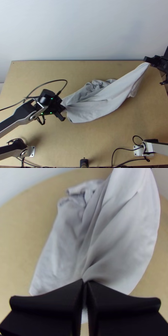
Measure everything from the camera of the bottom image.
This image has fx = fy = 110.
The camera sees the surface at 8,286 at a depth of 0.209 m.
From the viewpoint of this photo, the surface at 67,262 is 0.242 m away.
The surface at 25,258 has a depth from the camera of 0.244 m.
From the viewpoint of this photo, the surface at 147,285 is 0.237 m away.
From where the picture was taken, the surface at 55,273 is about 0.229 m away.
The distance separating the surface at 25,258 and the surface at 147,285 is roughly 0.323 m.
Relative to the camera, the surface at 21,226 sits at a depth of 0.286 m.
